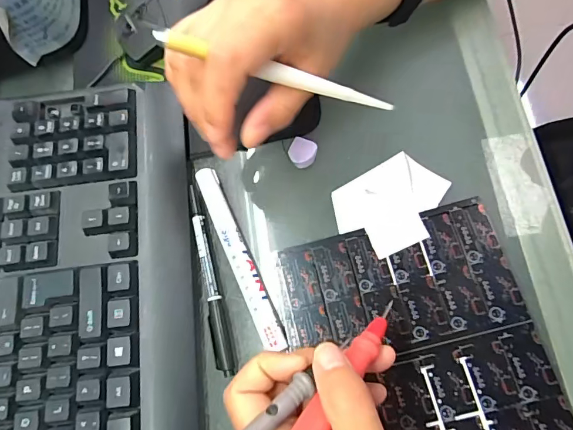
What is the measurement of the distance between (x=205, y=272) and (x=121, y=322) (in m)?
0.063

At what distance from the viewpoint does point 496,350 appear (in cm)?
25.7

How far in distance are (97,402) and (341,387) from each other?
0.554 ft

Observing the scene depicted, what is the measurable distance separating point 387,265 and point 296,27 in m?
0.157

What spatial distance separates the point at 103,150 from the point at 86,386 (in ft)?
0.543

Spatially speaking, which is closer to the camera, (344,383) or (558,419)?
(344,383)

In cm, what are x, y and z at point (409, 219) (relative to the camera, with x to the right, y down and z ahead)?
(8.3, 0.3, 28.7)

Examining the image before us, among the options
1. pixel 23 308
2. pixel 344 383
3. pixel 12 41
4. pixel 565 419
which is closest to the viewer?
pixel 344 383

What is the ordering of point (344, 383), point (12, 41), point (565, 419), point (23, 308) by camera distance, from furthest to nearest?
point (12, 41), point (23, 308), point (565, 419), point (344, 383)

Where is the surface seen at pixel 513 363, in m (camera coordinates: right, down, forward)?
(0.136, 0.089, 0.253)

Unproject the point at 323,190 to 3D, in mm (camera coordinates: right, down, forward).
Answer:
(28, -19, 326)

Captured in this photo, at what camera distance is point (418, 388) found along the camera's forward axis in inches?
10.17

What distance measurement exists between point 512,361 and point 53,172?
1.102ft

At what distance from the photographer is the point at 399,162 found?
303 mm

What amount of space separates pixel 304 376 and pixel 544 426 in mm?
149

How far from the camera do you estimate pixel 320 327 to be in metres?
0.279

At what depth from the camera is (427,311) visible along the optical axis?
0.270 m

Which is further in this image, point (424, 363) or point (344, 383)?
point (424, 363)

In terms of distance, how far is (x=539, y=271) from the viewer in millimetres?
282

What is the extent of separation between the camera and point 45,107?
0.340 metres

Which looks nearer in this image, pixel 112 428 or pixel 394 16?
pixel 112 428

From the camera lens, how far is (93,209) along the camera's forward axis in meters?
0.306

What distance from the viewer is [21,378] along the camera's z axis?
0.271 metres
